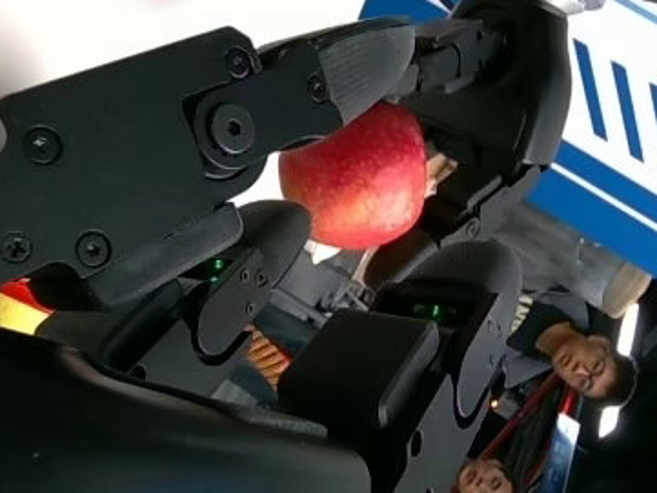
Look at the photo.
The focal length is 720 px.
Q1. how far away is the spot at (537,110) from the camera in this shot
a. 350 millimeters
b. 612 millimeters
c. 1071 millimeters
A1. a.

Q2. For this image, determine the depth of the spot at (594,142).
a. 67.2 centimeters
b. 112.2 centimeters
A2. b.

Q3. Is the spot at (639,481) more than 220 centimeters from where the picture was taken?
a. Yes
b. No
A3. a.

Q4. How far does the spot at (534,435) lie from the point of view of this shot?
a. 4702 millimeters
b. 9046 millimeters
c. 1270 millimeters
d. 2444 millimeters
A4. a.

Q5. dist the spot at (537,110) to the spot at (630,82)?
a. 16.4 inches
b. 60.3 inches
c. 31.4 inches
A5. c.

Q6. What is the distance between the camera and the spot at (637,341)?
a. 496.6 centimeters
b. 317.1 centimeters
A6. a.

